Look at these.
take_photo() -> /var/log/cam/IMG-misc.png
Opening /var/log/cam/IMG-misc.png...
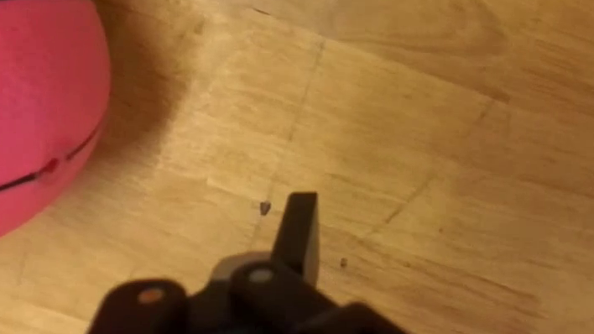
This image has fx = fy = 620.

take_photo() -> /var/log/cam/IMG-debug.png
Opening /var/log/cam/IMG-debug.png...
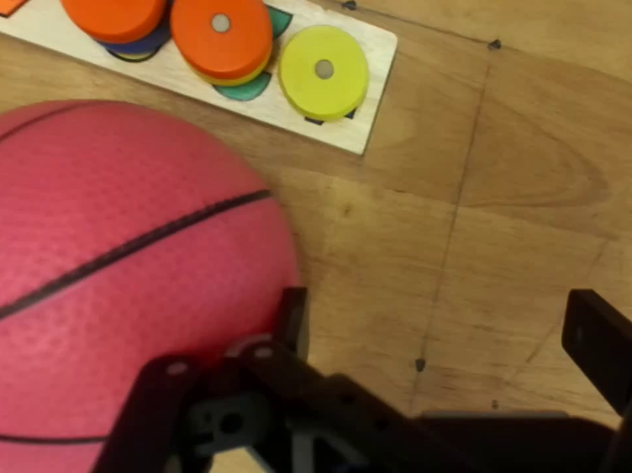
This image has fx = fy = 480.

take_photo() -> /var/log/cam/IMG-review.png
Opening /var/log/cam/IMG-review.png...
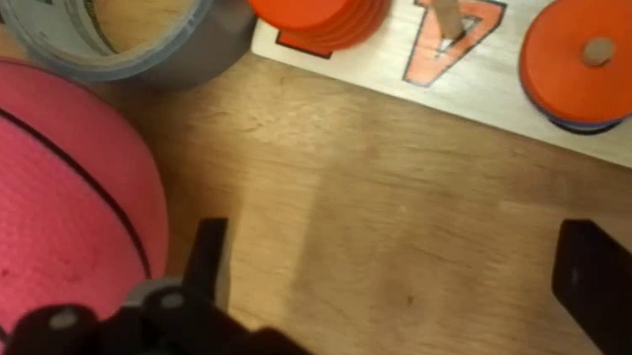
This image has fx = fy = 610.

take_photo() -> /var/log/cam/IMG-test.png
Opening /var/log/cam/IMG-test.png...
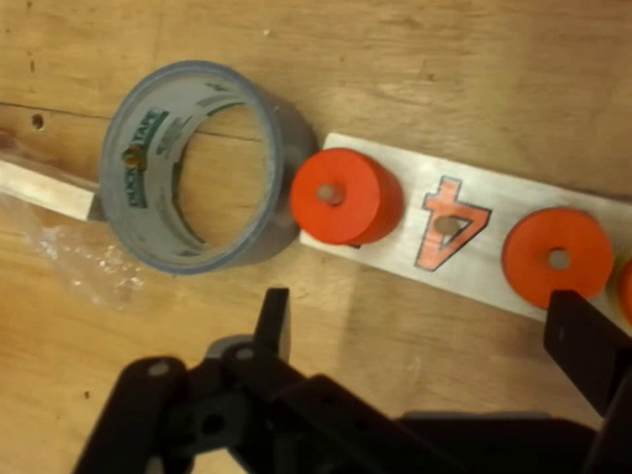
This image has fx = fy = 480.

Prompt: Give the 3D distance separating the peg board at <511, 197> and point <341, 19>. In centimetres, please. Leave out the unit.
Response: 11.6

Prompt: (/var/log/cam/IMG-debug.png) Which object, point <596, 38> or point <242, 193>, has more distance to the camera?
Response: point <596, 38>

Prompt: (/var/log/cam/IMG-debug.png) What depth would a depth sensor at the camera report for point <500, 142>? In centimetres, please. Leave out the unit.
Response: 21.6

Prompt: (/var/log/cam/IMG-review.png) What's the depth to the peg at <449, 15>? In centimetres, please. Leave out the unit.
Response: 19.0

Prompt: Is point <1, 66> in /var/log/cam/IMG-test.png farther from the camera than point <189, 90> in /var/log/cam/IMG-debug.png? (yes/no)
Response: Yes

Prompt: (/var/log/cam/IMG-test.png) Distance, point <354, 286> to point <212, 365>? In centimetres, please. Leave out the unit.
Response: 12.4

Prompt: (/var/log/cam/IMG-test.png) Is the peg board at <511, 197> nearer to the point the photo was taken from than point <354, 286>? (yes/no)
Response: Yes

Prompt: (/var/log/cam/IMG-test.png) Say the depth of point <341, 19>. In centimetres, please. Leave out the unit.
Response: 23.0

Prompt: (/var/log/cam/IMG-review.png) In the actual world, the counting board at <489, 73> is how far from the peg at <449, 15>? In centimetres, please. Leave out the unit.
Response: 2.4

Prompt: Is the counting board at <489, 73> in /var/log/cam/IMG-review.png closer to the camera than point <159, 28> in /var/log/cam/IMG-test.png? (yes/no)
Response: Yes

